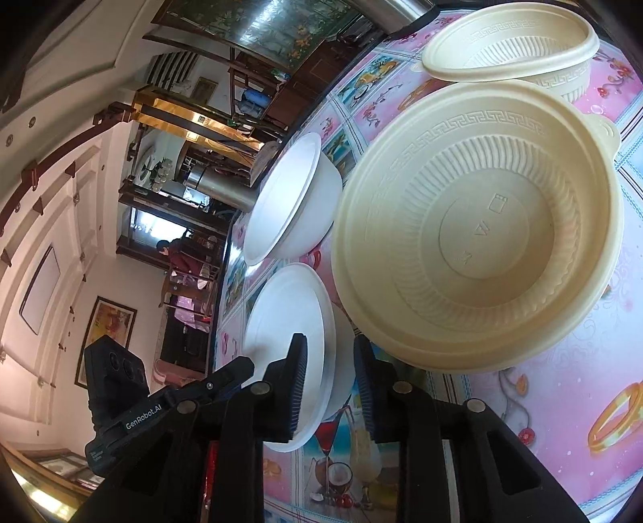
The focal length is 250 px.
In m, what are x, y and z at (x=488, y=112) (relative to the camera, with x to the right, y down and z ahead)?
(0.091, -0.093, 0.095)

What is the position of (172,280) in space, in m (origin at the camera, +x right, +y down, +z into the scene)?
(-1.549, 0.033, 2.113)

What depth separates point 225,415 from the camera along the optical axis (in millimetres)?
64

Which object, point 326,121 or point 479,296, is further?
point 326,121

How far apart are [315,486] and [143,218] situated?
5.366 meters

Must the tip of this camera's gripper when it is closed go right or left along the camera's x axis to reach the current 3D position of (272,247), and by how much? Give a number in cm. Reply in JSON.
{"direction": "left", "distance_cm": 5.0}

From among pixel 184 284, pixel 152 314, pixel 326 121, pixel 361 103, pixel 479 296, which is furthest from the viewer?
pixel 152 314

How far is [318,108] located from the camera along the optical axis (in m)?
0.448

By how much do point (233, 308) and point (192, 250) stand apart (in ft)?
9.705

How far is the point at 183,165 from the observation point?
5079mm

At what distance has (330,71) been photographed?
2.176 meters

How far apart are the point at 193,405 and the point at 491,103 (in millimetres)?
196

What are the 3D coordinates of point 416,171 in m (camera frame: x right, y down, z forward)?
(0.059, -0.070, 0.148)

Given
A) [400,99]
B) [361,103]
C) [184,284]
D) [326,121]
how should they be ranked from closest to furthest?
[400,99], [361,103], [326,121], [184,284]

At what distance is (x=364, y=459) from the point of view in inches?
5.07

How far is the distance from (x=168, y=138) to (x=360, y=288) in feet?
21.453

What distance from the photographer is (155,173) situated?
4340 millimetres

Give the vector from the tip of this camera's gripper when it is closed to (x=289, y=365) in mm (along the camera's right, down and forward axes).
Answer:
(-17, -1, -34)

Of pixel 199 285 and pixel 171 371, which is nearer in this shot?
pixel 199 285

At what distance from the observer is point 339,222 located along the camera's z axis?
0.149 metres

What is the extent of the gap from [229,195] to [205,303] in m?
2.267

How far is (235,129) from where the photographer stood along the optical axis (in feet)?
8.593

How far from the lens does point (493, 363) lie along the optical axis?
6.1cm

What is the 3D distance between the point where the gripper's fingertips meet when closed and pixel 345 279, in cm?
3.6

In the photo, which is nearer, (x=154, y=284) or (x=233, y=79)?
(x=233, y=79)

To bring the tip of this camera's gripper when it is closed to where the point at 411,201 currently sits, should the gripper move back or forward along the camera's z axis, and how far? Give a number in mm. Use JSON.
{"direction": "forward", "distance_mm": 24}

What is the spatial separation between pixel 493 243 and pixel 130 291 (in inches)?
218.07
